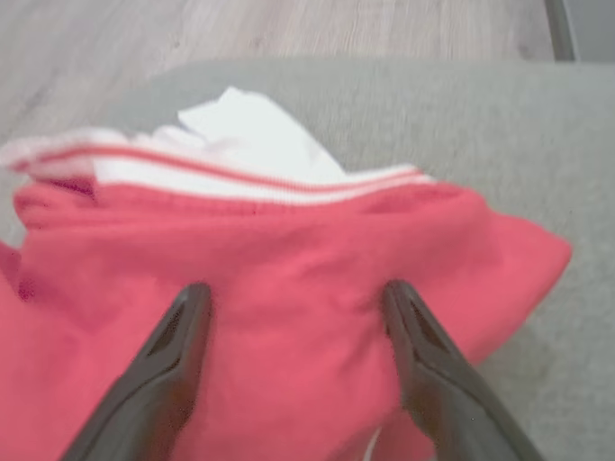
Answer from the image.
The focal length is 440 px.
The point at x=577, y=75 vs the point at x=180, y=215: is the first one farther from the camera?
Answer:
Yes
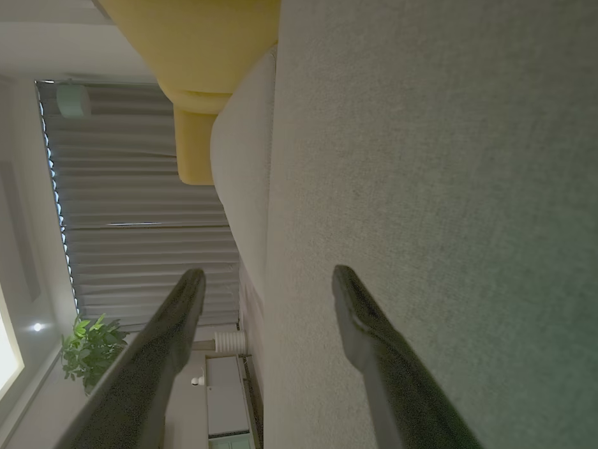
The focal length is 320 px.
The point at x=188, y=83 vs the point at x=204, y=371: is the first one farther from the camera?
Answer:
No
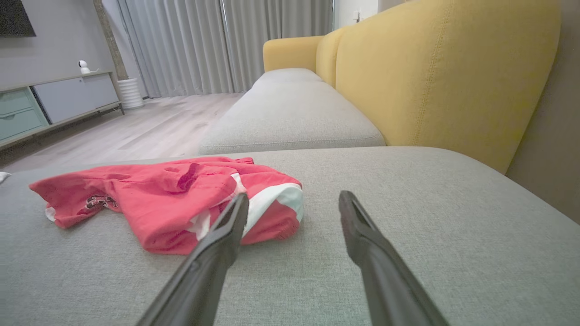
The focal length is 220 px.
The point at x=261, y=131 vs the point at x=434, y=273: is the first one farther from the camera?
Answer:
Yes
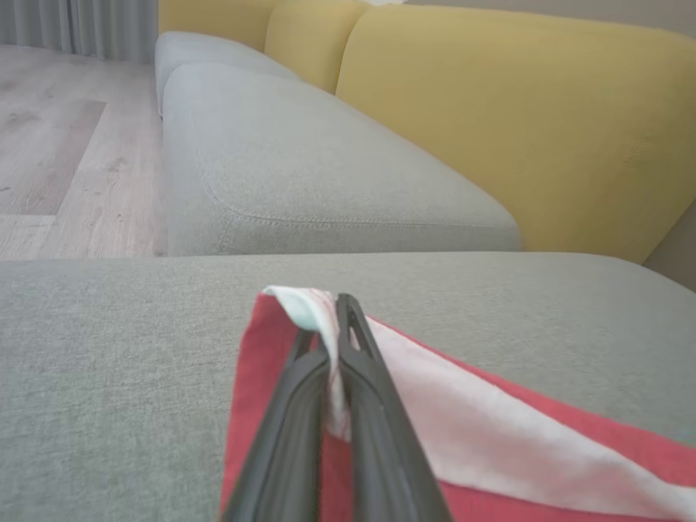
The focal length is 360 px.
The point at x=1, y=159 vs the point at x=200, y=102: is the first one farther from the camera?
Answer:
Yes
